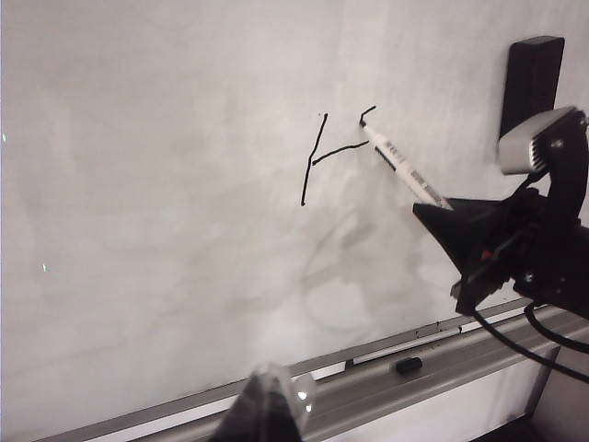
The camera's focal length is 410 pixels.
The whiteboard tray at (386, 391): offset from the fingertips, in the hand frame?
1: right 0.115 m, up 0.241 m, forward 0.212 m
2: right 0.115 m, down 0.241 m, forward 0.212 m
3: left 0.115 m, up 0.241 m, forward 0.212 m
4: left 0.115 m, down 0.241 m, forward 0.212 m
2
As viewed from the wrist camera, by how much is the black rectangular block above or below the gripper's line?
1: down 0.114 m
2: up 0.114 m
2
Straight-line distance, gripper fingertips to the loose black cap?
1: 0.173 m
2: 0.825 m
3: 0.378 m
3
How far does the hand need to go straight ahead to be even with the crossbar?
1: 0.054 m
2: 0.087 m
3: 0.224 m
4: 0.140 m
3
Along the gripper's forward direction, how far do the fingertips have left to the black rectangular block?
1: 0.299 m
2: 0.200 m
1
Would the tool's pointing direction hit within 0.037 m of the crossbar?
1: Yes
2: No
2
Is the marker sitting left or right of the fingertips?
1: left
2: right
2
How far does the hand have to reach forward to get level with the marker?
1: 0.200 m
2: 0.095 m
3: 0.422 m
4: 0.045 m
1
